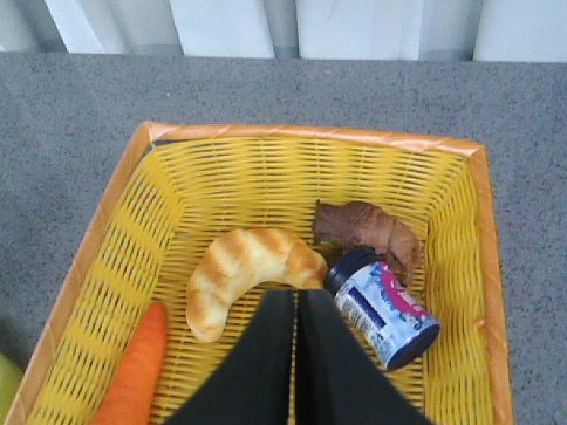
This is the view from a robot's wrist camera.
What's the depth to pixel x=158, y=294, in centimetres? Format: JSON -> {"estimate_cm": 46.3}
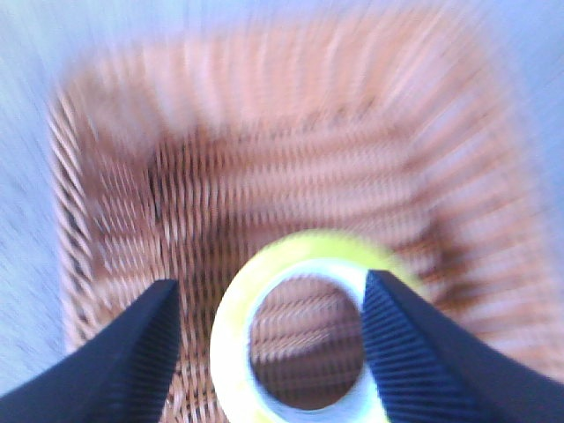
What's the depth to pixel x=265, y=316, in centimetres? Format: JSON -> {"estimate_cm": 27.7}
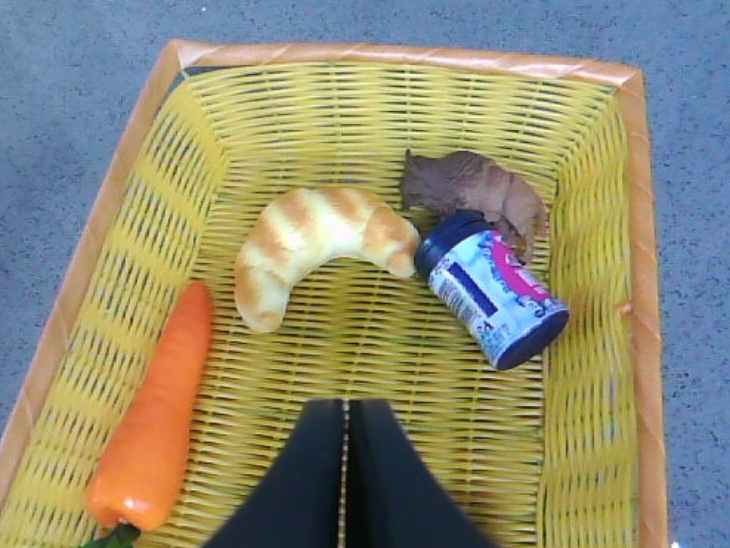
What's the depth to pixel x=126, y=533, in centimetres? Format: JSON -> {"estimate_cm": 34.4}
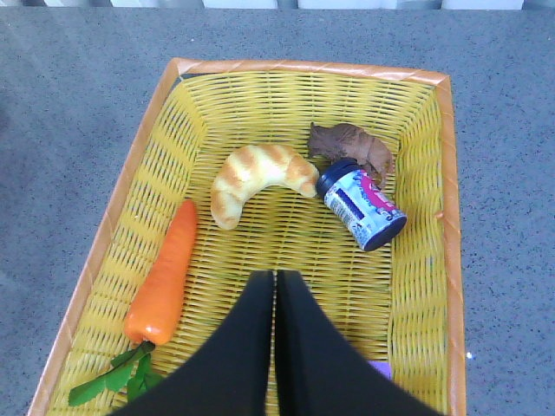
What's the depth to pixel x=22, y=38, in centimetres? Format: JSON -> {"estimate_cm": 60.2}
